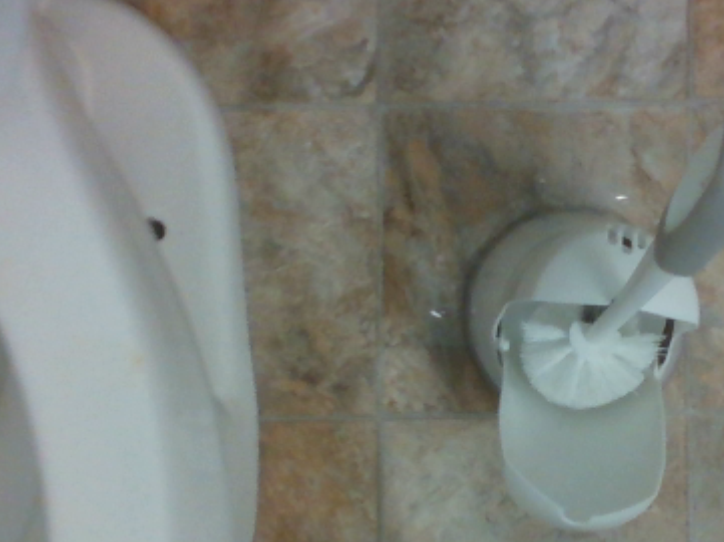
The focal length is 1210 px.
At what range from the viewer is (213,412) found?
0.46m

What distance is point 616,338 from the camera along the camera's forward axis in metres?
0.67

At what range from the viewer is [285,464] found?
78.1cm

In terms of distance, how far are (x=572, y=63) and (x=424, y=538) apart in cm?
32.1

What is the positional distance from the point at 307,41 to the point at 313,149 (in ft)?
0.23

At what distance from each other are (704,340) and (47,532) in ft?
1.55

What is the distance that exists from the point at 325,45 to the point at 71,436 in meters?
0.44

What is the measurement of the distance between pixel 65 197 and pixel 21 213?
0.050 feet

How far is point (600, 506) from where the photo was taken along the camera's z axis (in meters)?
0.61

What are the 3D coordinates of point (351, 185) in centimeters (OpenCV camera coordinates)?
(-0.6, -5.5, 79.1)

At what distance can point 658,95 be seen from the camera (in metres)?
0.78

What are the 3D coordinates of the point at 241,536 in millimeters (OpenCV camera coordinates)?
(-75, 167, 761)

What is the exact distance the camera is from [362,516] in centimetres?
77.5

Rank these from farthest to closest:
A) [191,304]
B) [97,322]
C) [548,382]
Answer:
[191,304] → [548,382] → [97,322]

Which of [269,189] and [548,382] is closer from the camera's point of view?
[548,382]

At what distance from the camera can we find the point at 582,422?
68.5cm

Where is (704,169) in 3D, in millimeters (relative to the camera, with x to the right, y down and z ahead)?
(113, -33, 396)

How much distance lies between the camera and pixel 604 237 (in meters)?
0.61

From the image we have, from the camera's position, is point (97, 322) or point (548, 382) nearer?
point (97, 322)

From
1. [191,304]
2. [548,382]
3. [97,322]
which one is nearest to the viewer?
[97,322]

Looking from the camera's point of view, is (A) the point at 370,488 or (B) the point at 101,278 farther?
(A) the point at 370,488

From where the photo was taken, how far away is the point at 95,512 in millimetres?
406

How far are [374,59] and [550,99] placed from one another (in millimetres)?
117
